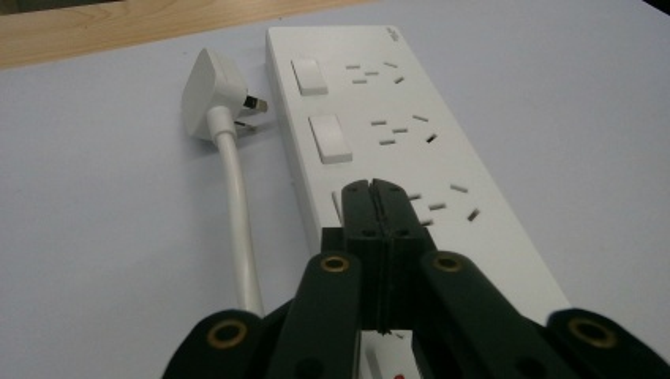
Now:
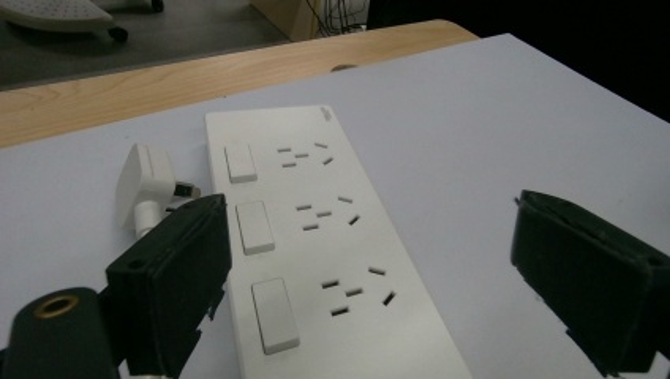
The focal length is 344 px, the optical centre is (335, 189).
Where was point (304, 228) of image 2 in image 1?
[380, 142]
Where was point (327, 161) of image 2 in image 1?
[399, 81]
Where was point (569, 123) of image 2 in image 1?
[652, 62]
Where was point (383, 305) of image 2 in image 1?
[467, 221]
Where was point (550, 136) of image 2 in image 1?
[629, 74]
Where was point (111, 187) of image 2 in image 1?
[174, 100]
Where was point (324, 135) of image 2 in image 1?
[393, 54]
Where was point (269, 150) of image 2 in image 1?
[337, 66]
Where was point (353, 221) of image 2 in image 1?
[430, 139]
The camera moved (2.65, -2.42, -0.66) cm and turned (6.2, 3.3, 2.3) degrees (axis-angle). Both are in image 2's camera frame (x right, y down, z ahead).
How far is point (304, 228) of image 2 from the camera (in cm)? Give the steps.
Same point in image 1: (380, 142)
Lens distortion: small
With the camera's turn undone = (380, 142) rotated by (-6.2, -3.3, -2.3) degrees = (358, 178)
Parallax in x = 358 − 304 = 54 px
Pixels from centre = 358 − 335 = 23 px
Depth = (focal length × move right − pixels from centre × move ahead) / parallax = (344 × 2.65 − 23 × (-0.66)) / 54 = (911.6 − (-15.18)) / 54 = 926.78 / 54 = 17.2 cm
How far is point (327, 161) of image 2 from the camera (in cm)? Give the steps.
Same point in image 1: (399, 81)
Lens distortion: small
With the camera's turn undone = (399, 81) rotated by (-6.2, -3.3, -2.3) degrees = (374, 119)
Parallax in x = 374 − 327 = 47 px
Pixels from centre = 374 − 335 = 39 px
Depth = (focal length × move right − pixels from centre × move ahead) / parallax = (344 × 2.65 − 39 × (-0.66)) / 47 = (911.6 − (-25.74)) / 47 = 937.34 / 47 = 19.9 cm
